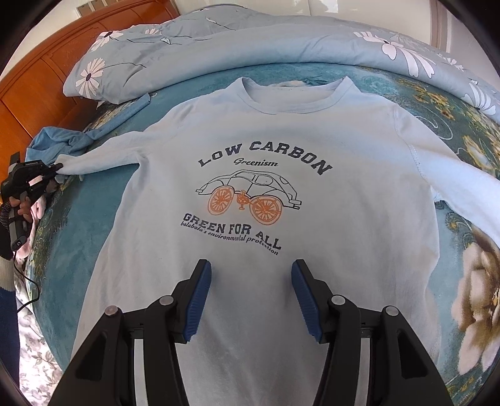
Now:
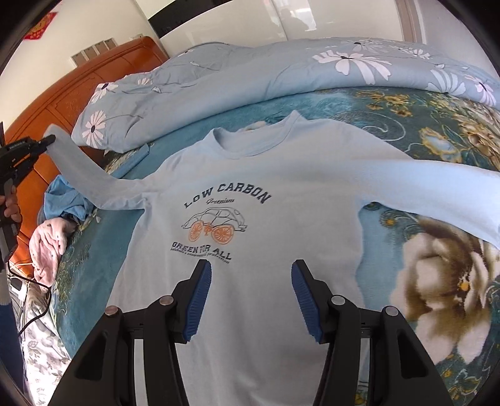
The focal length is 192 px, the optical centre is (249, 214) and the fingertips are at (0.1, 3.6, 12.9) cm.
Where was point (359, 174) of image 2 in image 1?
[425, 165]
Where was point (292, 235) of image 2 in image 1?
[364, 224]
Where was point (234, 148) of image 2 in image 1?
[269, 102]
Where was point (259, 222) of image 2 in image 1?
[319, 199]
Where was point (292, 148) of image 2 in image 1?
[347, 116]
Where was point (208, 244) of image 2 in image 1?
[246, 223]
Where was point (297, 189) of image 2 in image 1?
[363, 165]
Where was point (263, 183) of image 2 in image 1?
[317, 149]
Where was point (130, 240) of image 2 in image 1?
[119, 206]
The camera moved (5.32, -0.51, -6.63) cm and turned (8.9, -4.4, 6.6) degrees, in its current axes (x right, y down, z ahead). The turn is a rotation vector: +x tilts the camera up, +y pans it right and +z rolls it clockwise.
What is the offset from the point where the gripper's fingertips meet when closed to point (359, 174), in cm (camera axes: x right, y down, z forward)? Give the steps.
Match in image 1: (425, 165)
Lens distortion: too large to triangulate
Estimated depth ≈ 17.4 cm
Right of the camera ≈ 11.6 cm
Down from the camera ≈ -4.3 cm
From the fingertips = (right, down, depth) - fingertips = (11.6, -4.3, 17.4) - (0.1, 3.6, 12.9) = (11.5, -7.9, 4.5) cm
Is that point where the fingertips would close? no
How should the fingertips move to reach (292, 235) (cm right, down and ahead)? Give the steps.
Match in image 1: (364, 224)
Lens distortion: too large to triangulate
Estimated depth ≈ 17.8 cm
Right of the camera = (x - centre x) * depth / focal length = (292 - 249) * 17.8 / 192 = 4.0 cm
Down from the camera = (y - centre y) * depth / focal length = (235 - 214) * 17.8 / 192 = 1.9 cm
From the fingertips = (right, down, depth) - fingertips = (4.0, 1.9, 17.8) - (0.1, 3.6, 12.9) = (3.9, -1.7, 4.9) cm
Is that point where the fingertips would close? no
